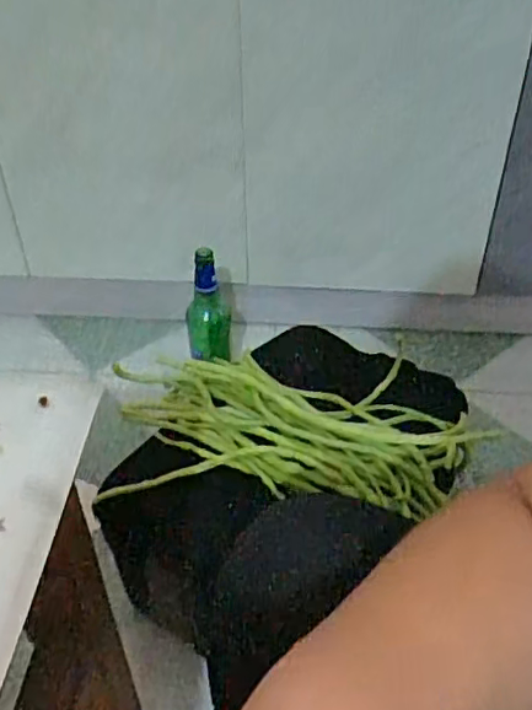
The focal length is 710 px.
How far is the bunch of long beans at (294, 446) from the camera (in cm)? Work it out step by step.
Opposite edges: (121, 413), (495, 433)
True span ~ 40.9 cm
Apparent span = sqrt((495 - 121)**2 + (433 - 413)**2) = 375 px
Depth = focal length * true span / apparent span = 710 * 40.9 / 375 = 77.4 cm
